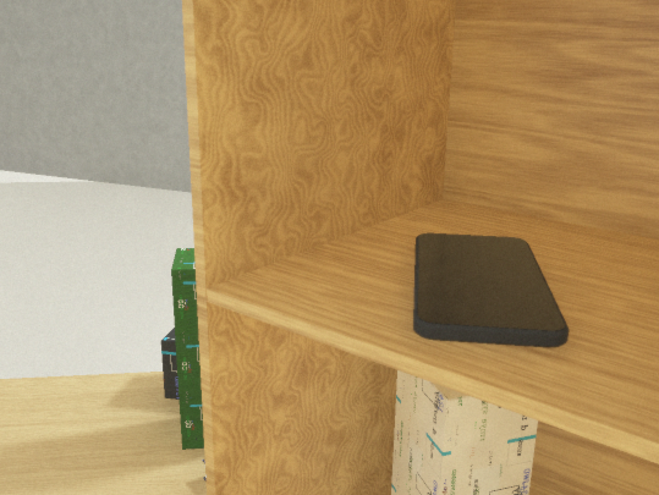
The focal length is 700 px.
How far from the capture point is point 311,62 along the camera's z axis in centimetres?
40.1

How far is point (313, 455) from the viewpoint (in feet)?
1.60

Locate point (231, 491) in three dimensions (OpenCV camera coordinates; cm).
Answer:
(-5.9, 14.8, 42.3)

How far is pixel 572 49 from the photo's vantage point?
47.2cm

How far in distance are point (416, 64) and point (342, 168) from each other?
0.339 ft

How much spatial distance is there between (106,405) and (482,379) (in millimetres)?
612

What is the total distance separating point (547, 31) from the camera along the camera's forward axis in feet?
1.57

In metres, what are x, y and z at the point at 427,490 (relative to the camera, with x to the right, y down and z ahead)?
(0.065, 0.162, 0.464)

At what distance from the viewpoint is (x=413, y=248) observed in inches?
17.32

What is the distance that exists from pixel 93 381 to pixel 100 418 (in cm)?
8.7

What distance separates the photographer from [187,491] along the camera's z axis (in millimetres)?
649

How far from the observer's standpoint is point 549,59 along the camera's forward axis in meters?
0.48

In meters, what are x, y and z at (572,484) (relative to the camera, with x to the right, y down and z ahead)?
(0.193, 0.188, 0.551)

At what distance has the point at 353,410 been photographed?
20.42 inches

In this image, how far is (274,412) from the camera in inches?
17.36
